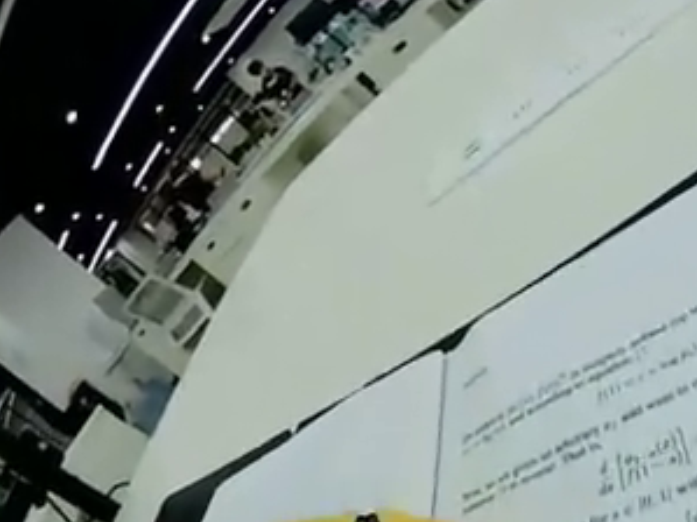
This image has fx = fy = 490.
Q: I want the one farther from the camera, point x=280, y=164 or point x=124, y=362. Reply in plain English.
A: That's point x=124, y=362.
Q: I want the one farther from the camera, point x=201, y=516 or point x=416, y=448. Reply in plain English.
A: That's point x=201, y=516.
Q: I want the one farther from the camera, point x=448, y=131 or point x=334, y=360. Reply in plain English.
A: That's point x=448, y=131.
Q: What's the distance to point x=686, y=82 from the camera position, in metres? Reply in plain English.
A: 0.172 meters from the camera.
